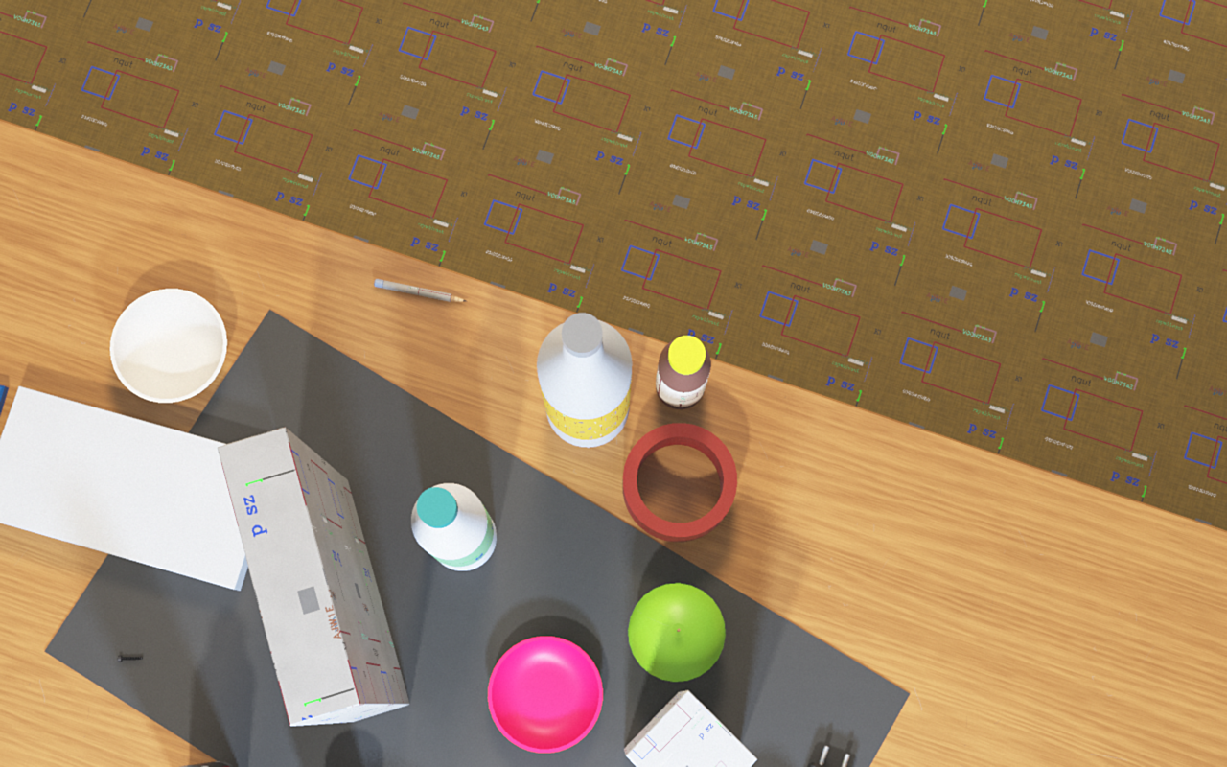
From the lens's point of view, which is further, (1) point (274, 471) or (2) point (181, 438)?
(2) point (181, 438)

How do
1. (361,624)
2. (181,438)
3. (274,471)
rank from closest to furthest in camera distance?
1. (274,471)
2. (361,624)
3. (181,438)

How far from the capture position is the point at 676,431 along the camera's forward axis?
1458 millimetres

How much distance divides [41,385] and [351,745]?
17.00 inches

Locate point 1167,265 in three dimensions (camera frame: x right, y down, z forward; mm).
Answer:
(810, -173, 2439)

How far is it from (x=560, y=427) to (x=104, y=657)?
451mm

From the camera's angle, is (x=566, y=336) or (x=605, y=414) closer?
(x=566, y=336)

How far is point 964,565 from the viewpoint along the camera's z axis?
4.870 feet

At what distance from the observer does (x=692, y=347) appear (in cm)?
137.9

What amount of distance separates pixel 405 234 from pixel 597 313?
30.7 cm

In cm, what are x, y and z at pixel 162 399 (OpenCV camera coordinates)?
(-40.0, 1.4, 147.8)

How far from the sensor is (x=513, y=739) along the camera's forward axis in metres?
1.433

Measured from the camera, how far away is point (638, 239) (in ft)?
8.022

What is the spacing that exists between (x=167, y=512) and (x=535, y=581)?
329 millimetres

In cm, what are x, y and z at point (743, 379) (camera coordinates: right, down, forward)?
(11.8, -0.4, 151.6)

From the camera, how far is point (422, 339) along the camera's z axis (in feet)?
4.994

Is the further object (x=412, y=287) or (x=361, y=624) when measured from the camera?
(x=412, y=287)

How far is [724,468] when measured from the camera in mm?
1452

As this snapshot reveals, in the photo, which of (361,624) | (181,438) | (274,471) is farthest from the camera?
(181,438)

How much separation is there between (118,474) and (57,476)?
53mm

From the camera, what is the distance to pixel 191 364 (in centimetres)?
151.3

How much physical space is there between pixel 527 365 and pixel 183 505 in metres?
0.329

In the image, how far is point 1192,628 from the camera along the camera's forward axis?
1.474 meters
